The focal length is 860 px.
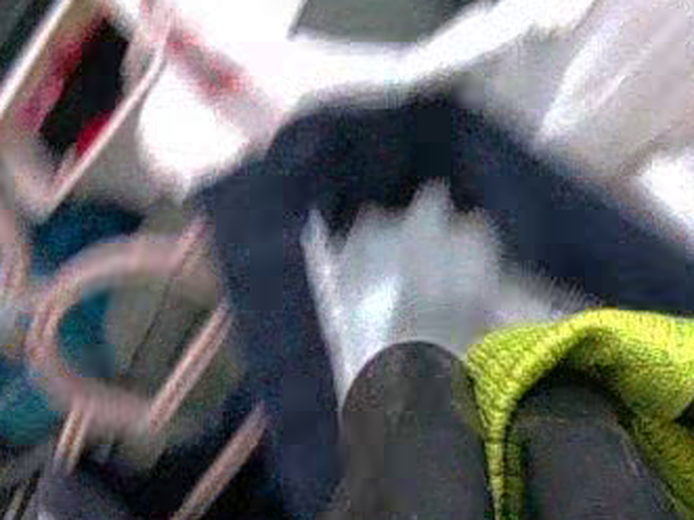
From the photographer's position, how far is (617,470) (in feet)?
0.211

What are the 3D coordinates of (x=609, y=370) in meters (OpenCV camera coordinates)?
(0.026, 0.011, 0.081)

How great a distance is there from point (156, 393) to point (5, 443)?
86.7 centimetres

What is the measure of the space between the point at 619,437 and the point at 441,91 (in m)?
0.229

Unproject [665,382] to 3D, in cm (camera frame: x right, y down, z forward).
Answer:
(3.1, 1.2, 8.0)

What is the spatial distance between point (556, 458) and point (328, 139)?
0.783 ft

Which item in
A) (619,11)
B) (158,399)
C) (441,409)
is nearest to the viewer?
(441,409)

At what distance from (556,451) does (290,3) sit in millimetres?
1047

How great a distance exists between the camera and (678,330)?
8.2 centimetres

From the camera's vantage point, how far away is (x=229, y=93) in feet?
1.478

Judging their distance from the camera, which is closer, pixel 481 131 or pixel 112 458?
pixel 481 131

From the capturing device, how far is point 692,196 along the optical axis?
0.368 m

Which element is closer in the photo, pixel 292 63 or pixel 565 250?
pixel 565 250

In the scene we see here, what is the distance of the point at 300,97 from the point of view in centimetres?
41.5

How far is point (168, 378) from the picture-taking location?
34.9 cm

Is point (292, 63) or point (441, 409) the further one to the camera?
point (292, 63)

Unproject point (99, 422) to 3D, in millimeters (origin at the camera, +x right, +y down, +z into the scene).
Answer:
(-99, 66, 348)

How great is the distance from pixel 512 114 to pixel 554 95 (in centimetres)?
1.8

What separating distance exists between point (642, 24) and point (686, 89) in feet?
0.126

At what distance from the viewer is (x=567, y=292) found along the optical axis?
30.3cm

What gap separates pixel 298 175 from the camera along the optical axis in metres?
0.298

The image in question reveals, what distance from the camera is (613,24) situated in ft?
0.933

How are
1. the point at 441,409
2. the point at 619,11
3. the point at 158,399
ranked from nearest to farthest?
1. the point at 441,409
2. the point at 619,11
3. the point at 158,399
